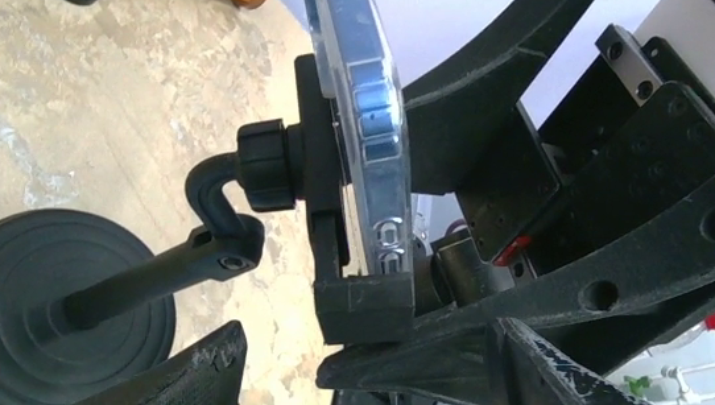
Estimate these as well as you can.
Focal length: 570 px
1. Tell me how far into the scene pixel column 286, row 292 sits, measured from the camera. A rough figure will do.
~447 millimetres
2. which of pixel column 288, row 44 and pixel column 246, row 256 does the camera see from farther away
pixel column 288, row 44
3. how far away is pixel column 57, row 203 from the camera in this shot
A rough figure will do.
~331 millimetres
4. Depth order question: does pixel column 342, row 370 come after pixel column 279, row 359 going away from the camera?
no
